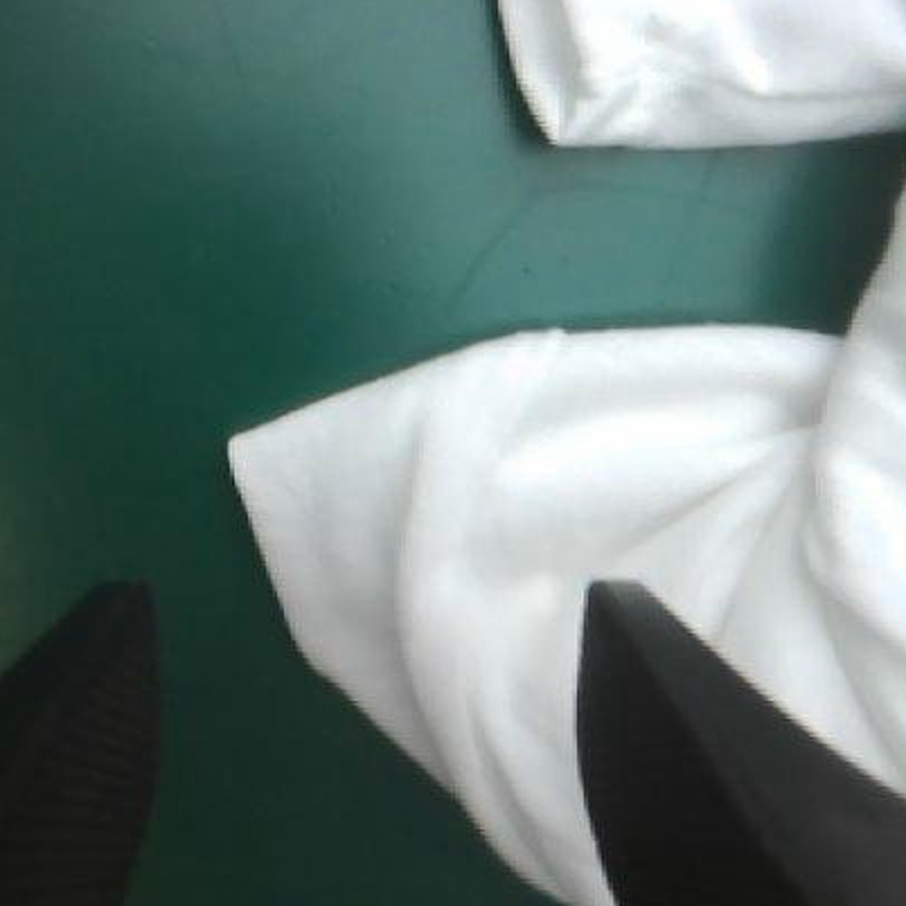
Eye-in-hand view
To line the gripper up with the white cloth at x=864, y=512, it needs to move 66 millimeters right.
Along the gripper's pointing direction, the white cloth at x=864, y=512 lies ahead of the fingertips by 34 millimeters.
